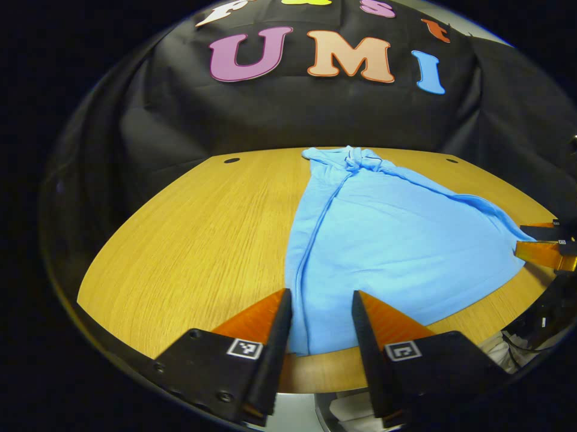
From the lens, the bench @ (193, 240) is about 242 mm away.
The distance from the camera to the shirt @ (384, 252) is 188 mm.
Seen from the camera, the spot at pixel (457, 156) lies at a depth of 610 mm.
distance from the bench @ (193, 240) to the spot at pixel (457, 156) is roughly 1056 mm
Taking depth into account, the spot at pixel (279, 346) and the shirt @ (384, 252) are 160 mm apart.
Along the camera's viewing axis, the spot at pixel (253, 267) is 194 mm out.
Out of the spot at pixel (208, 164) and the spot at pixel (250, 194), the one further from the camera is the spot at pixel (208, 164).
